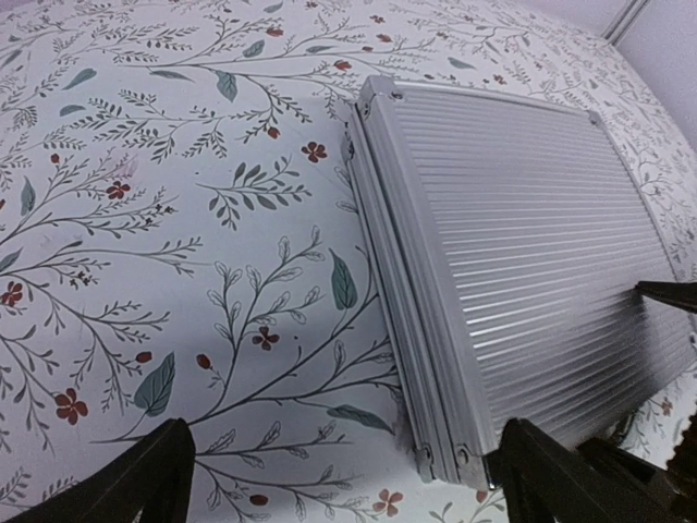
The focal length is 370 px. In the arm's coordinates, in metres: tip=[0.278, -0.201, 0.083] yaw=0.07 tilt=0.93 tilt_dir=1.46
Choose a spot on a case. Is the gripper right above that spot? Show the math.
Case: at (512, 233)
Spot straight below the gripper: (309, 437)
Gap right in the picture ~ 0.083 m
Gap up in the picture ~ 0.086 m
Picture right, in the arm's axes = (cos(yaw), sin(yaw)) = (cos(0.07), sin(0.07)) = (0.998, 0.070)
Picture up, in the arm's axes = (-sin(yaw), cos(yaw)) = (-0.070, 0.998)
Move = gap right * picture right + gap up * picture up = 0.083 * (0.998, 0.070) + 0.086 * (-0.070, 0.998) = (0.077, 0.092) m
Goal = tip + move = (0.278, -0.201) + (0.077, 0.092) = (0.355, -0.109) m
Length of the move = sqrt(0.077**2 + 0.092**2) = 0.120 m
Lined up (within 0.02 m)? 0.120 >= 0.02, so no
